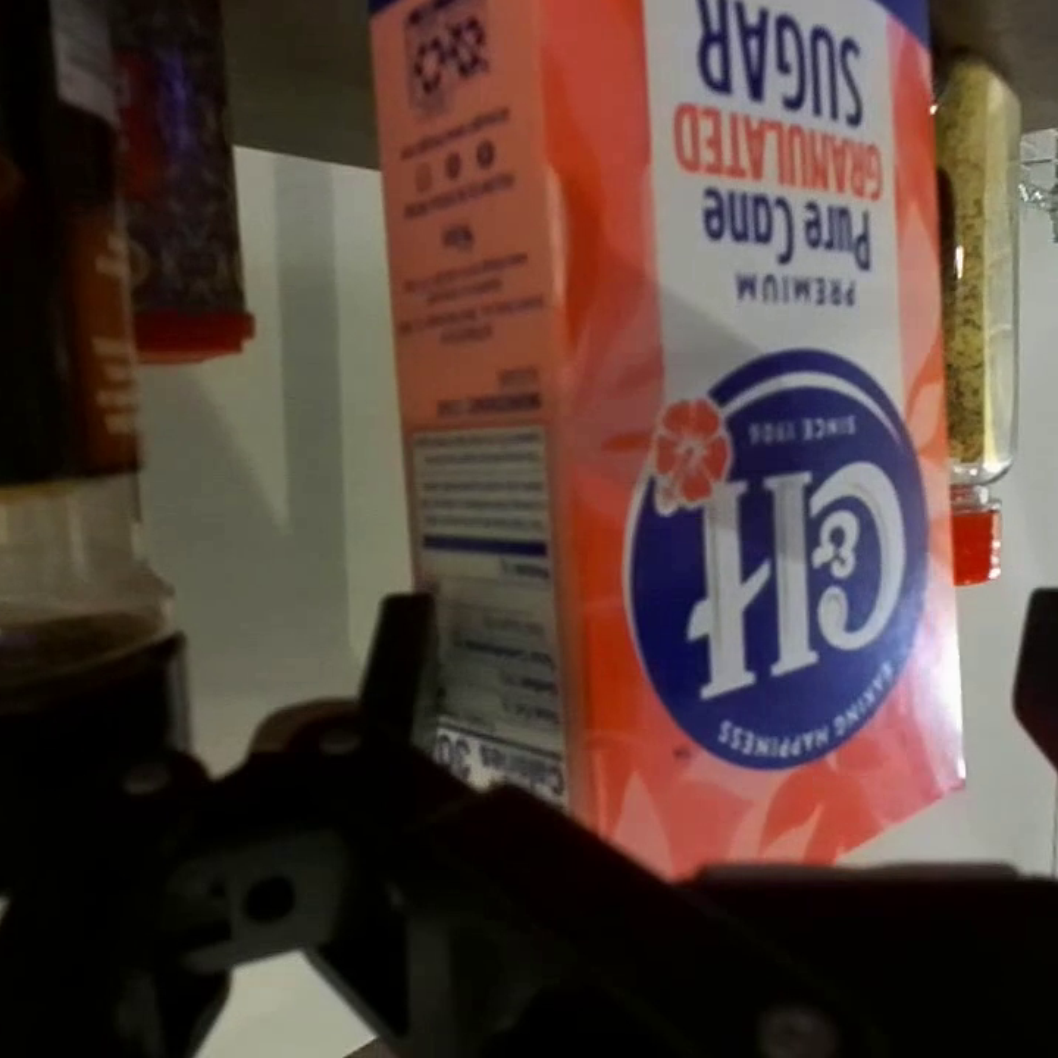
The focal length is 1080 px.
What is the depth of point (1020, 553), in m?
1.387
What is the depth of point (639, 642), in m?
0.141
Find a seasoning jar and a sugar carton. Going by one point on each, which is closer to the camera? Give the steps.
Seasoning jar: at (977, 105), depth ≈ 29.4 cm
Sugar carton: at (657, 156), depth ≈ 14.2 cm
Depths: 14.2 < 29.4
Closer to the camera: sugar carton
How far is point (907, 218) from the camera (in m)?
0.180
